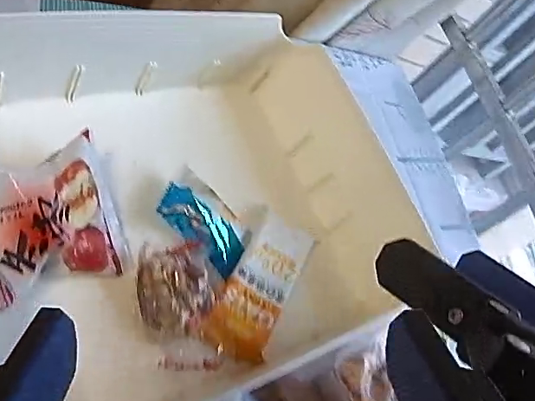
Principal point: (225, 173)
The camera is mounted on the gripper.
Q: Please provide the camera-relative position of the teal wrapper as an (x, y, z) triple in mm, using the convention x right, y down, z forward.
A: [-16, 30, 363]
